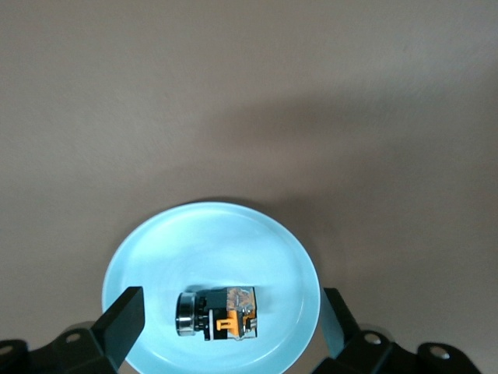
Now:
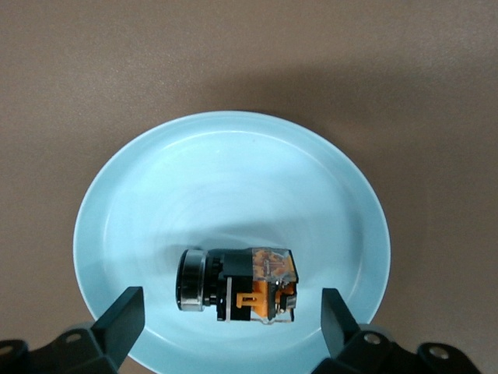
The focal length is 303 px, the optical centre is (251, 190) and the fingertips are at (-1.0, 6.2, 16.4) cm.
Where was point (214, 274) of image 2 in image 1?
[200, 308]
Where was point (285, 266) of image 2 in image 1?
[249, 299]
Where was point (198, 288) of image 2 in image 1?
[190, 319]
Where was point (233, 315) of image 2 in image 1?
[215, 336]
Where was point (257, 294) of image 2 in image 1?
[230, 319]
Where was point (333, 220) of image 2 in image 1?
[283, 269]
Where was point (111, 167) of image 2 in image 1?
[130, 240]
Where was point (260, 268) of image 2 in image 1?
[231, 301]
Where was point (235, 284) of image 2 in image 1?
[215, 313]
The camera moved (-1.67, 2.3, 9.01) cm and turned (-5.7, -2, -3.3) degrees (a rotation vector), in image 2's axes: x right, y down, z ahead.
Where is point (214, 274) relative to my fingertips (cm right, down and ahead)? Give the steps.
In image 1: (200, 308)
Lens distortion: small
Without the rotation = (200, 308) rotated by (5.7, 2, 3.3) degrees = (207, 271)
Shift in x = 207 - 214 = -7 px, too small to triangulate
Depth ~ 16.8 cm
Right of the camera = (x - centre x) * depth / focal length = (214 - 251) * 16.8 / 303 = -2.1 cm
Down from the camera = (y - centre y) * depth / focal length = (274 - 190) * 16.8 / 303 = 4.7 cm
Offset = (right, down, depth) - fingertips = (-2.1, 4.7, 16.8) - (-1.0, 6.2, 16.4) = (-1.1, -1.5, 0.4) cm
If I closed now, would that point be between the fingertips? maybe
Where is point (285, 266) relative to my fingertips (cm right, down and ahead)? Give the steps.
In image 1: (249, 299)
Lens distortion: small
Without the rotation = (249, 299) rotated by (5.7, 2, 3.3) degrees = (254, 266)
Shift in x = 254 - 285 = -31 px
Pixels from centre = 254 - 251 = 3 px
Depth = (focal length * move right - pixels from centre * move ahead) / shift = (303 * (-1.67) - 3 * 9.01) / (-31) = (-506.01 - 27.03) / (-31) = -533.04 / (-31) = 17.2 cm
Right of the camera = (x - centre x) * depth / focal length = (285 - 251) * 17.2 / 303 = 1.9 cm
Down from the camera = (y - centre y) * depth / focal length = (266 - 190) * 17.2 / 303 = 4.3 cm
Offset = (right, down, depth) - fingertips = (1.9, 4.3, 17.2) - (-1.0, 6.2, 16.4) = (2.9, -1.9, 0.8) cm
If I closed now, would that point be between the fingertips? maybe
